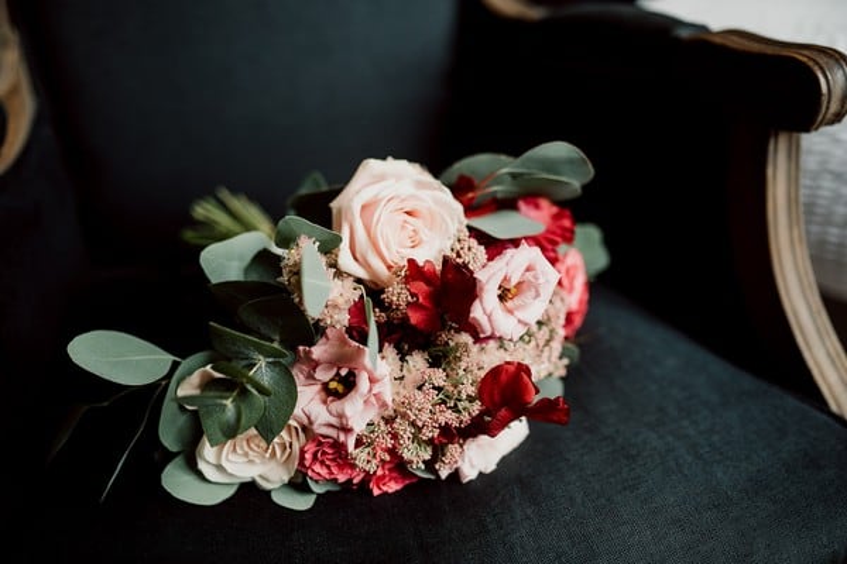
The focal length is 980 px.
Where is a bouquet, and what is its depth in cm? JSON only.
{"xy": [373, 327], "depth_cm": 55.6}
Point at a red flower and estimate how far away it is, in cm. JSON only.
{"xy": [515, 398], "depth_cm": 56.6}
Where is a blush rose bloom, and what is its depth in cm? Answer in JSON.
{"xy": [393, 219], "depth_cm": 57.6}
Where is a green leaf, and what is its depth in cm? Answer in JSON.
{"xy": [120, 357], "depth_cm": 57.9}
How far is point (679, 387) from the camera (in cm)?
70.0
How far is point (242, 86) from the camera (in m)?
0.861
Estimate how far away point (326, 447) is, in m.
0.587
